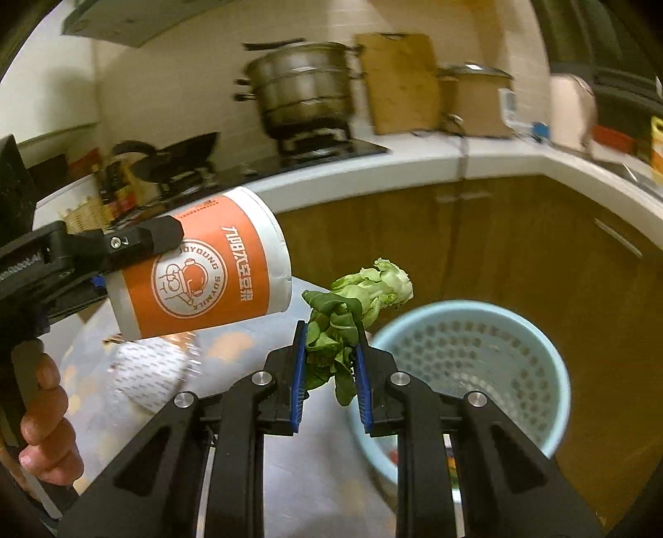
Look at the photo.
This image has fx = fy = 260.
Q1. From where this photo was taken, how far away is the light blue perforated bin at pixel (x=488, y=363)? Answer in a sentence.
A1. In this image, the depth of the light blue perforated bin at pixel (x=488, y=363) is roughly 33.3 cm.

Q2. Has the white printed wrapper at pixel (x=149, y=372) got more than 10 cm of space between it and the camera? True or false?
A2. true

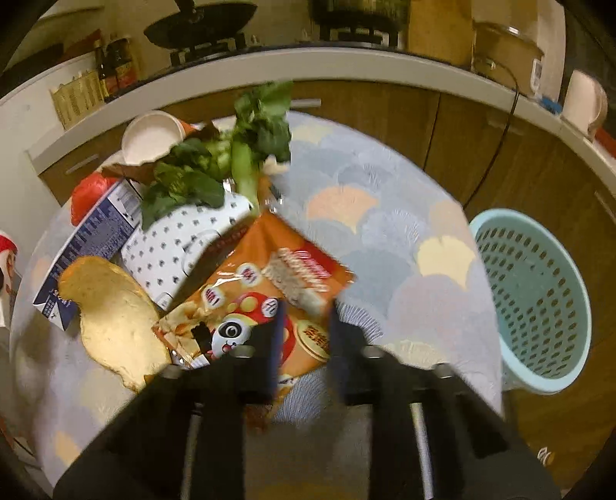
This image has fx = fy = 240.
Q3. From where this photo was taken, how far away is the orange snack bag at pixel (x=277, y=292)? Answer in a sentence.
A3. In this image, the depth of the orange snack bag at pixel (x=277, y=292) is roughly 12.3 cm.

Q4. Has the point at (x=448, y=192) got more than 20 cm of space between it and the camera? True or false?
A4. true

